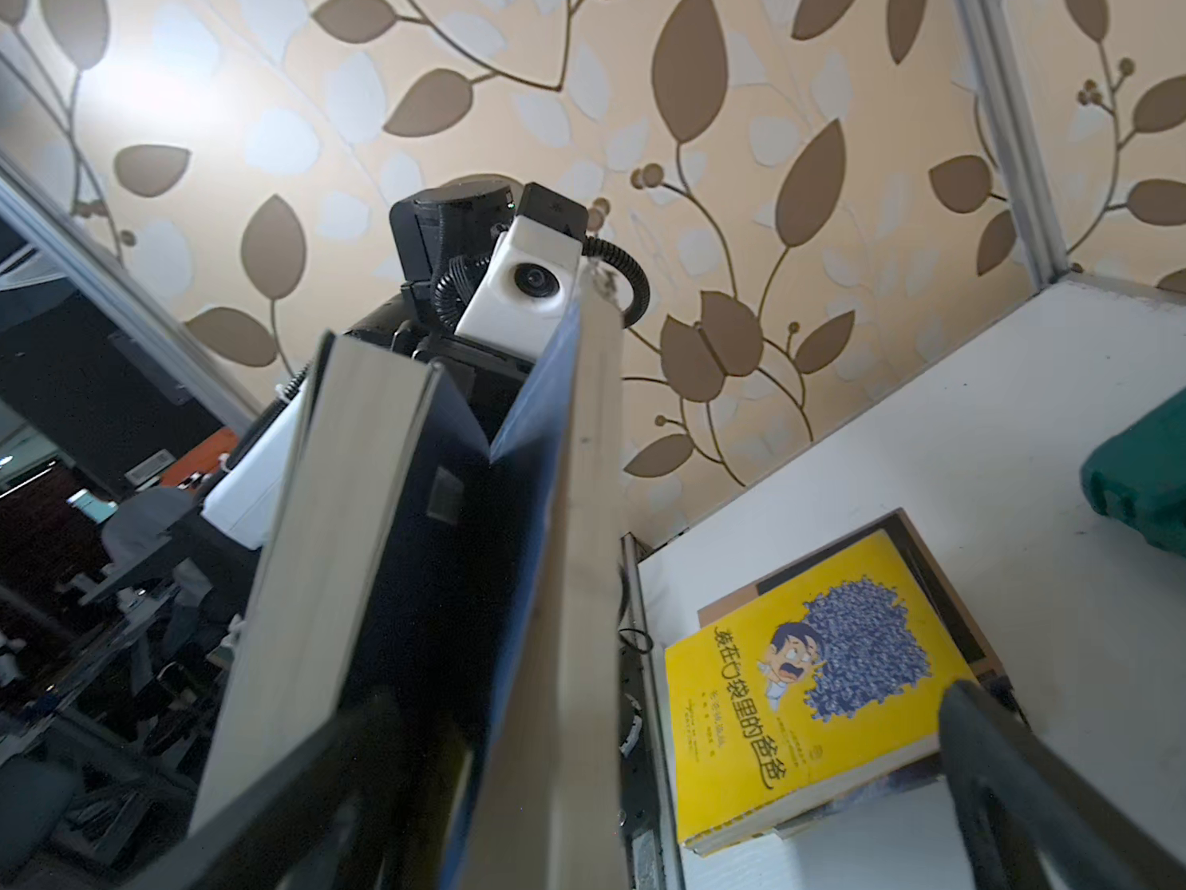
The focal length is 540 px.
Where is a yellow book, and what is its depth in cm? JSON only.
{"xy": [812, 683], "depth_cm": 38.6}
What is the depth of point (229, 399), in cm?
69.7
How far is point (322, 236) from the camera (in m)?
0.66
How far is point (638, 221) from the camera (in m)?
0.70
